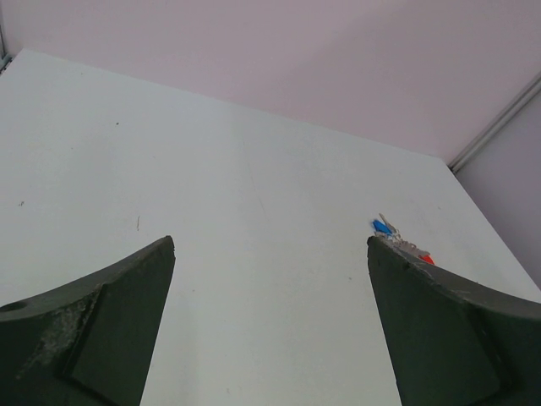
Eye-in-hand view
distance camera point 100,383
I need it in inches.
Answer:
3.4 inches
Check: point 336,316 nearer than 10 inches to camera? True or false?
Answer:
false
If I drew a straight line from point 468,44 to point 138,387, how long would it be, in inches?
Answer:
36.2 inches
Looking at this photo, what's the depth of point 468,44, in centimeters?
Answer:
75.3 centimeters
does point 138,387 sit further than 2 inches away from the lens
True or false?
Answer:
true
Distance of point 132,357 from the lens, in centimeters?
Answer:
10.6 centimeters
